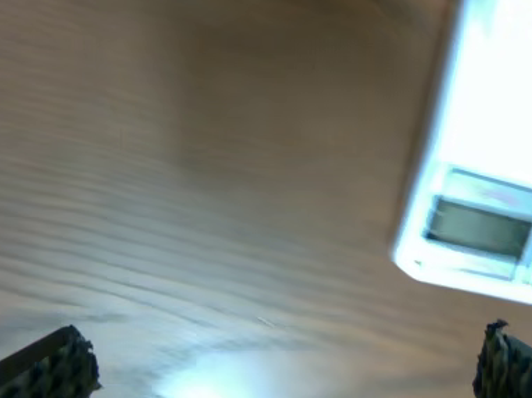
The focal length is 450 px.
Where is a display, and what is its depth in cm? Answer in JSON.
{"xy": [470, 227], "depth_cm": 23.8}
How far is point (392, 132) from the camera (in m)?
0.244
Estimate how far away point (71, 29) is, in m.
0.213
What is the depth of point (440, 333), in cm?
26.2
